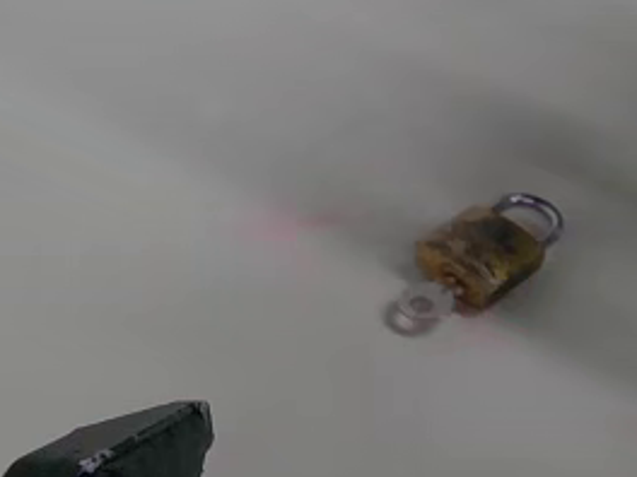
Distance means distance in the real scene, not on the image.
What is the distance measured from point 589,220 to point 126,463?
0.189m

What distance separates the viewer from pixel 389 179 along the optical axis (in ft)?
0.842

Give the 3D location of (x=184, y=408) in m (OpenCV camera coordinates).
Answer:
(-0.014, 0.018, 0.100)

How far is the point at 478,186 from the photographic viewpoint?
256 millimetres

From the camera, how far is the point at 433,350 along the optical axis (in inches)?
8.35

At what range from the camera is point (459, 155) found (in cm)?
26.6

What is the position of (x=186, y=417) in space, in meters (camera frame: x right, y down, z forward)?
(-0.014, 0.019, 0.100)

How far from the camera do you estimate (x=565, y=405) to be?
7.88 inches

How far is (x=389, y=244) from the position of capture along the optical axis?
0.781 feet

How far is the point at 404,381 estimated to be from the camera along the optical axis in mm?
205

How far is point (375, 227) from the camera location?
9.55 inches

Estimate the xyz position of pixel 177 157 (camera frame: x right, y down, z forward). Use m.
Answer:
(-0.036, -0.020, 0.261)

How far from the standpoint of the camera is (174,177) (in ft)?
0.837
